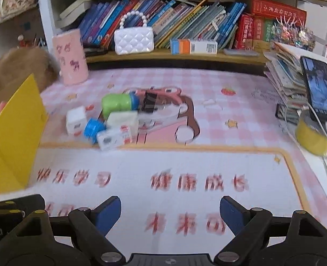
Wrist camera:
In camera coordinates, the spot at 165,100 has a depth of 445 millimetres.
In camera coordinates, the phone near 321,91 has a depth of 295 millimetres.
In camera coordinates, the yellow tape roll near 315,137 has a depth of 280 millimetres.
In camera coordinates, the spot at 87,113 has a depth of 419 millimetres.
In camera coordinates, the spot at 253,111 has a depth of 404 millimetres.
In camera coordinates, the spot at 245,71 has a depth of 601 millimetres.
